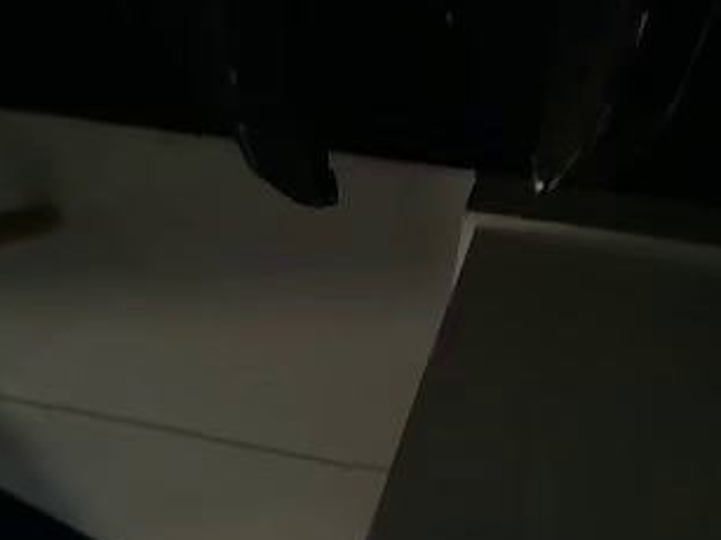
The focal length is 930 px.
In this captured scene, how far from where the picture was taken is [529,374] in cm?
44.5

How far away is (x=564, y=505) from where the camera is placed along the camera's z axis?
35.5 centimetres

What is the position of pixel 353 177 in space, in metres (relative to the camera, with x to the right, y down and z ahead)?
(-0.006, -0.073, 0.724)

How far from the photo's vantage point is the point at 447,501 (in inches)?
13.82

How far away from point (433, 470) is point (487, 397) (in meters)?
0.066

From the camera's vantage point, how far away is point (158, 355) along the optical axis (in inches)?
32.64

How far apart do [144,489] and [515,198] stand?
476 millimetres

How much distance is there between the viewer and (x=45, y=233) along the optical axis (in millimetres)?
800

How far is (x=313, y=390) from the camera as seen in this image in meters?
0.809

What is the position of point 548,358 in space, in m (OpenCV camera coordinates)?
(0.094, 0.043, 0.464)

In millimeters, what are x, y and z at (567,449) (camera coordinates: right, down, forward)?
(87, 75, 391)

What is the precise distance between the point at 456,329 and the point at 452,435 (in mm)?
98

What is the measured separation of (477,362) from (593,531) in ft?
0.409

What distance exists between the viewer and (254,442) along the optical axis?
846 mm

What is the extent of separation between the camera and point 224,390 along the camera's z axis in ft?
2.722

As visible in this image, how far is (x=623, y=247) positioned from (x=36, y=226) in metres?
0.462

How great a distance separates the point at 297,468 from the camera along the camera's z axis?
0.846 meters
